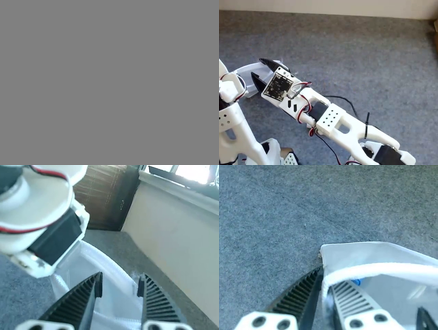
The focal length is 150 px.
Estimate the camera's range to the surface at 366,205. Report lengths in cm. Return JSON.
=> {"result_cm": 26.2}
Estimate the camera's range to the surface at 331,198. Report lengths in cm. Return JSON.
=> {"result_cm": 26.1}
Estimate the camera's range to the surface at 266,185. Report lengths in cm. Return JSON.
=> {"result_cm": 26.0}
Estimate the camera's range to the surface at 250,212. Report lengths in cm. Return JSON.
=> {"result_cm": 25.2}
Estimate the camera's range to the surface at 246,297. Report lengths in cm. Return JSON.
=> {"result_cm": 23.2}
